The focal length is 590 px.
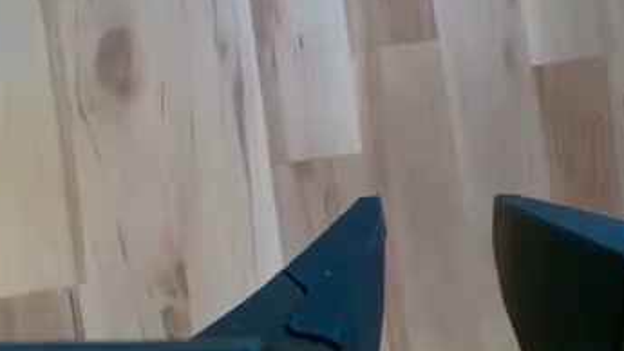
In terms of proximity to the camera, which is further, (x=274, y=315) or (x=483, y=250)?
(x=483, y=250)

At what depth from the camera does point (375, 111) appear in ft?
0.912

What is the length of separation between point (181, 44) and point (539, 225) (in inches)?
9.08

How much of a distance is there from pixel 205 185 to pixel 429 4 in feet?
0.450

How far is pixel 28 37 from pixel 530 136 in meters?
0.242

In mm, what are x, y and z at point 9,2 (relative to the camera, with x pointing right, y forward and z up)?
(-139, 283, 81)

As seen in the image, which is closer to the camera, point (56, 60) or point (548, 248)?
point (548, 248)

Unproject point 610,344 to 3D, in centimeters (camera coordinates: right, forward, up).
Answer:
(3.1, 5.8, -1.7)

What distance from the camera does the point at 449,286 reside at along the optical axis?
0.280m

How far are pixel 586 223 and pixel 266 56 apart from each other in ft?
0.721

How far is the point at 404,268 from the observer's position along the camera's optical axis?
0.280 metres

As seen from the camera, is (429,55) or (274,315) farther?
(429,55)

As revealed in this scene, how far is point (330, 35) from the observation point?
10.92 inches

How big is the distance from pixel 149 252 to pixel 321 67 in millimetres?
116

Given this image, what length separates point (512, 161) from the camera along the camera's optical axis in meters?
0.276

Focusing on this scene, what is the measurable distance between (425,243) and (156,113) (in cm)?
14.1

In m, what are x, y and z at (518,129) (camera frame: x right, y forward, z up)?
(0.101, 0.276, 0.022)

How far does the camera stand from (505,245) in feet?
0.303

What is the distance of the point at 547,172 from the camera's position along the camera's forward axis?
0.276 m

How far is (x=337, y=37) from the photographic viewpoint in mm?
277

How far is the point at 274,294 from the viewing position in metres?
0.073
